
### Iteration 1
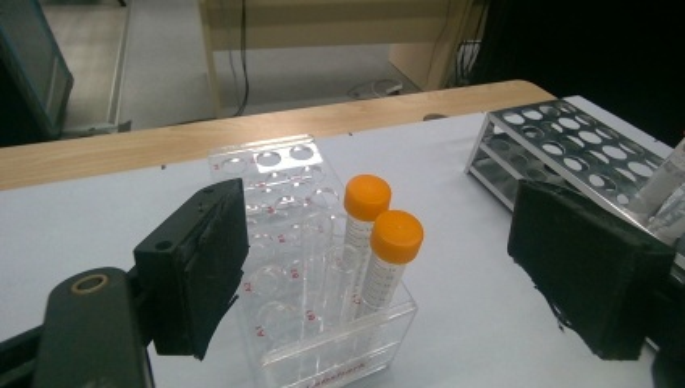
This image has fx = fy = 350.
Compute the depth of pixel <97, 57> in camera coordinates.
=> ~6.6 ft.
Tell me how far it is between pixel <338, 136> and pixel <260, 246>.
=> ~0.8 ft.
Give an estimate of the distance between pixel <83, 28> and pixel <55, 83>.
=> ~4.0 ft.

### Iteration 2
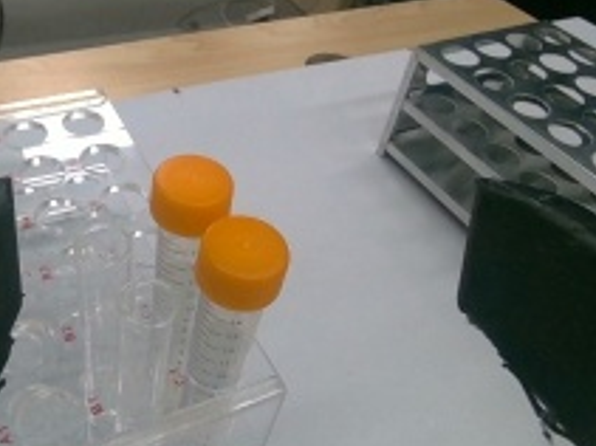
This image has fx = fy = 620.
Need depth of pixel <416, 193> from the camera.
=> ~1.2 ft.

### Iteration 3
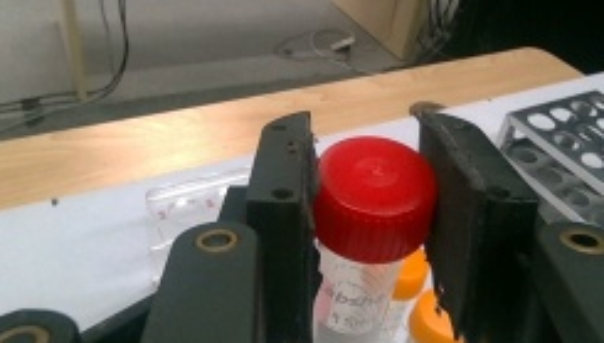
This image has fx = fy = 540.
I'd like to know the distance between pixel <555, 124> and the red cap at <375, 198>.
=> ~1.0 ft.
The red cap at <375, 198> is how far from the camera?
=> ~0.3 ft.
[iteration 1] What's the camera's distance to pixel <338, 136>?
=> ~1.3 ft.
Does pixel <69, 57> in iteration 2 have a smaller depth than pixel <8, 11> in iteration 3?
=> Yes.
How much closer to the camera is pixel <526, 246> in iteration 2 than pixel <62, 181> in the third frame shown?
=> 1.0 ft.
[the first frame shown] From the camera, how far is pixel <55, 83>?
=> ~4.7 ft.
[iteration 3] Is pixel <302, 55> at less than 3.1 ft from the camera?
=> No.
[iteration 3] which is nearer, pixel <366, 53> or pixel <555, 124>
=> Pixel <555, 124>.
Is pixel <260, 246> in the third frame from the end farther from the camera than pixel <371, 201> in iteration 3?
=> Yes.
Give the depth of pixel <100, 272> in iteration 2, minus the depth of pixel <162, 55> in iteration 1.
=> -6.3 ft.
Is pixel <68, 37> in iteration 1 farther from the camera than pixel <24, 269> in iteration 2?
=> Yes.
